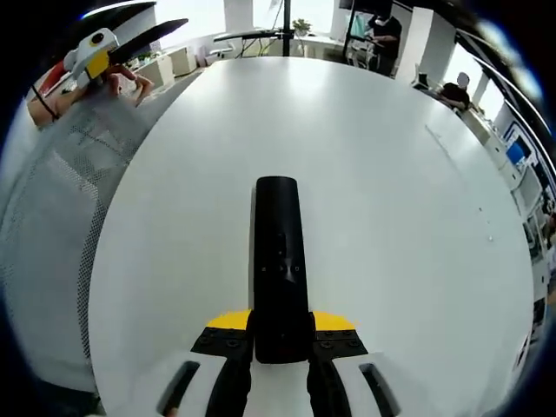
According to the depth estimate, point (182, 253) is 14.3cm from the camera.
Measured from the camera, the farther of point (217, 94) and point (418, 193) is point (217, 94).
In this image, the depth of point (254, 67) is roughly 38.6cm.
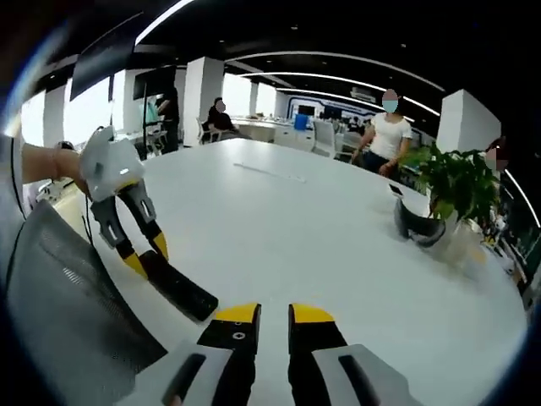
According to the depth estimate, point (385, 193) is 66.7cm from the camera.
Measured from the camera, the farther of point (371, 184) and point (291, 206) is point (371, 184).
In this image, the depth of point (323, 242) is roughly 33.8cm.
